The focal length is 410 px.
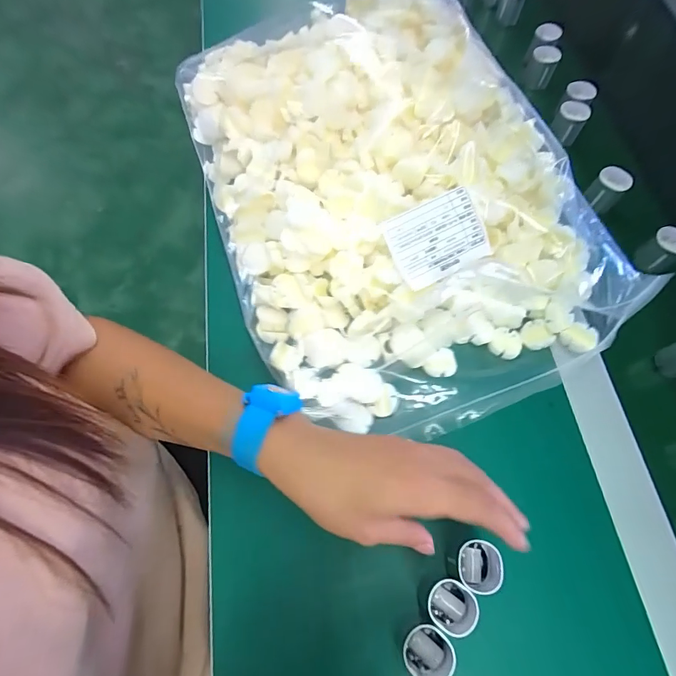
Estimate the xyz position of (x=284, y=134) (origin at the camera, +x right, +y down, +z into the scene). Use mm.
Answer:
(-52, -197, 396)

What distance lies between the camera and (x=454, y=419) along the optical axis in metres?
0.329

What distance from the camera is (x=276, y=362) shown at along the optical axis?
0.330m

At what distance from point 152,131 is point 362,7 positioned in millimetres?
1423

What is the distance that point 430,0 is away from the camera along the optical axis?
1.335ft

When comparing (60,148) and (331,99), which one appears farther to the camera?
(60,148)

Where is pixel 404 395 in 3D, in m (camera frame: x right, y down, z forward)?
(0.054, 0.047, 0.330)

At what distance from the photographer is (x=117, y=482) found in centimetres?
23.1

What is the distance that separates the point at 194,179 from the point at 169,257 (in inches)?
10.48

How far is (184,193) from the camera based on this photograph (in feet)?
4.412

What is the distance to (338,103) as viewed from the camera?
37.9cm

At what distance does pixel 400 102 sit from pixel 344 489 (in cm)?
32.6

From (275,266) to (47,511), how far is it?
22.3 cm

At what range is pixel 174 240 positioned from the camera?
1.341 metres

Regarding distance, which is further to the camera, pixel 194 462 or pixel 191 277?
pixel 191 277

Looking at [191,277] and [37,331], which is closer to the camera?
[37,331]

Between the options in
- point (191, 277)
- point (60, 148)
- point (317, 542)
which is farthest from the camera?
point (60, 148)

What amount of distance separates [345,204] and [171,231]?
1.182 m

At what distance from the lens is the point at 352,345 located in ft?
1.088

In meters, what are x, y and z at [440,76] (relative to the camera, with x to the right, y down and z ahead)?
(0.089, -0.228, 0.356)

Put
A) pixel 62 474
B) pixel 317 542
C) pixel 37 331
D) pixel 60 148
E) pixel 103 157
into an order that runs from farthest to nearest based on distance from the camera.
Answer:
1. pixel 60 148
2. pixel 103 157
3. pixel 317 542
4. pixel 37 331
5. pixel 62 474

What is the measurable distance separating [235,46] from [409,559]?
50.9 centimetres

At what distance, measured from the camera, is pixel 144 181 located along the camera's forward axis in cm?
144.1
